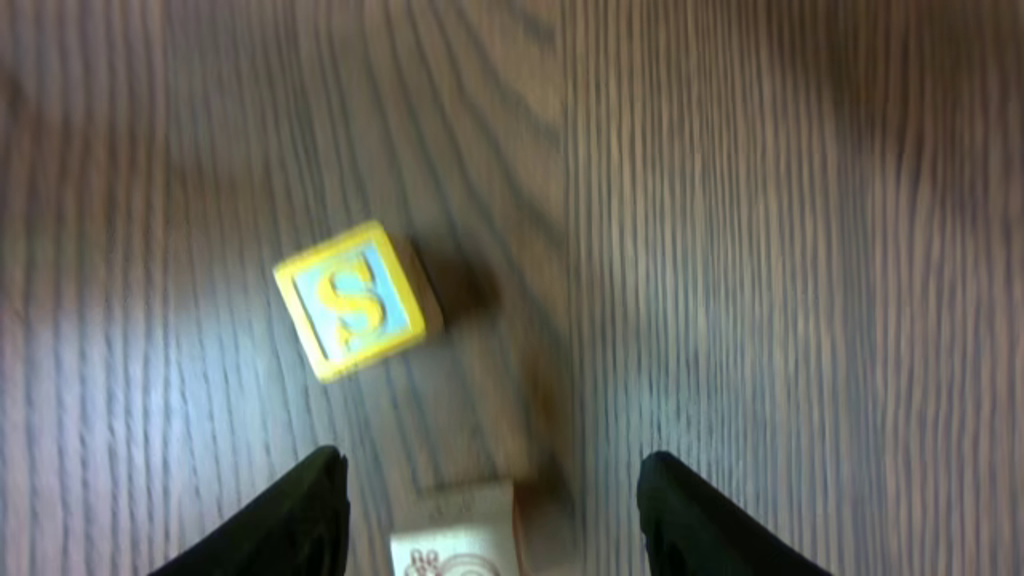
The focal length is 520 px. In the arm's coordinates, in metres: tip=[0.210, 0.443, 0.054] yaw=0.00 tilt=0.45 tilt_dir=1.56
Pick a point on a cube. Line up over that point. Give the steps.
Cube: at (354, 285)
Going straight down, the gripper lands at: (506, 408)
Error right in the picture ≈ -0.037 m
Error up in the picture ≈ 0.036 m
Picture right, in the arm's axes = (cos(yaw), sin(yaw)) = (cos(0.00), sin(0.00)) = (1.000, 0.000)
Picture up, in the arm's axes = (-sin(yaw), cos(yaw)) = (0.000, 1.000)
Move = error right × picture right + error up × picture up = -0.037 × (1.000, 0.000) + 0.036 × (0.000, 1.000) = (-0.037, 0.036) m
New position = tip + move = (0.210, 0.443) + (-0.037, 0.036) = (0.173, 0.479) m
Distance to move = √((-0.037)² + 0.036²) = 0.052 m
Lined up to begin with (within 0.02 m)? 0.052 ≥ 0.02, so no
